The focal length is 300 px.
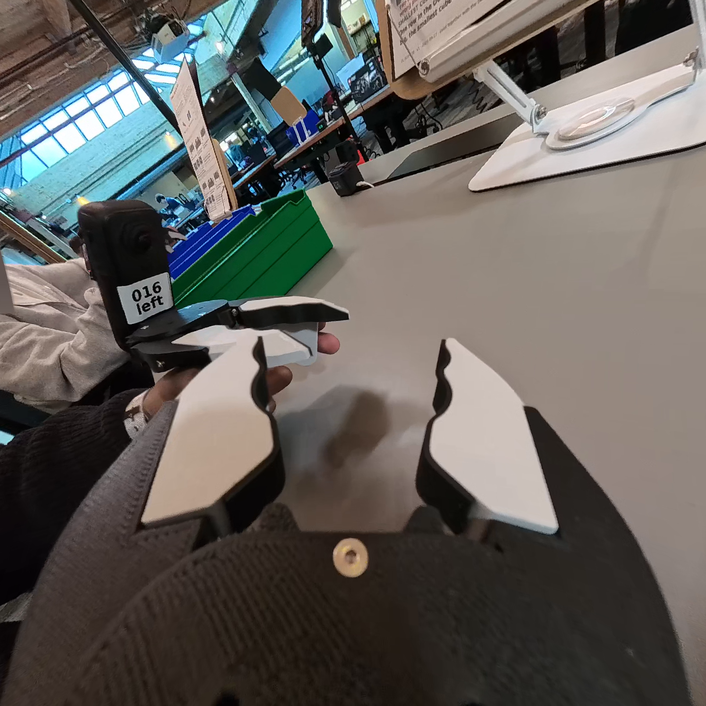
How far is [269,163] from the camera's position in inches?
165.78

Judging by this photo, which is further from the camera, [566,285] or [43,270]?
[43,270]

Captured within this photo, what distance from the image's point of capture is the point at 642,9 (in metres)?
1.360

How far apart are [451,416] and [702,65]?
1.390ft

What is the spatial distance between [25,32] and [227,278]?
6597 millimetres

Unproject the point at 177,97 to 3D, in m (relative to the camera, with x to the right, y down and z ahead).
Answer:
(-0.651, -0.944, 1.096)

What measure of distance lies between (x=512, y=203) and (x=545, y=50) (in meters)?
1.906

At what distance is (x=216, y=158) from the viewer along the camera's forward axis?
1031 millimetres

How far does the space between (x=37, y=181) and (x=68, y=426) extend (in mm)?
7380

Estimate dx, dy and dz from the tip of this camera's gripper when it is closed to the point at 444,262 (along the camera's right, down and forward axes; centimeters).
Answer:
(9.6, -8.7, 16.4)

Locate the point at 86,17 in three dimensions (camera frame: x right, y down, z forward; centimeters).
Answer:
(-114.3, -143.9, 126.9)

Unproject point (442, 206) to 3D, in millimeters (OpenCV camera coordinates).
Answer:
(120, -197, 398)

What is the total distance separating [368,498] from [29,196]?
759.8cm

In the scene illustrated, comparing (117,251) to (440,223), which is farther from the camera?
(440,223)

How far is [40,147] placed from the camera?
189.42 inches

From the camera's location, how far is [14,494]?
262mm

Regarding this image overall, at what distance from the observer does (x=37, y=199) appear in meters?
4.937

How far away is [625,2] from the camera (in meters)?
1.483

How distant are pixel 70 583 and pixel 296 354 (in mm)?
118

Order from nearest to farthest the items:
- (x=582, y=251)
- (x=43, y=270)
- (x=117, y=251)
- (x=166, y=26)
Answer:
(x=117, y=251) → (x=582, y=251) → (x=43, y=270) → (x=166, y=26)

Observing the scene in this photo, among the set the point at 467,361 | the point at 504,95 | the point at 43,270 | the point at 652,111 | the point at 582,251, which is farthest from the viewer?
the point at 43,270

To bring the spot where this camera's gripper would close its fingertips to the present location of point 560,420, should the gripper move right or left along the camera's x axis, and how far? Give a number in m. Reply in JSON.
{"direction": "right", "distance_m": 0.111}

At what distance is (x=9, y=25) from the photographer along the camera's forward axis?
3572mm

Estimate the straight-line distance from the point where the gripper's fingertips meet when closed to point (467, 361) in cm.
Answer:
5.7

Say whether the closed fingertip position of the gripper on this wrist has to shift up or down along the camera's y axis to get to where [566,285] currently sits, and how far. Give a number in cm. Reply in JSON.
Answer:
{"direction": "up", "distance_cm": 4.1}

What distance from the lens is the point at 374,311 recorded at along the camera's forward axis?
32.3 centimetres

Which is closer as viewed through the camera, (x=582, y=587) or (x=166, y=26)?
(x=582, y=587)
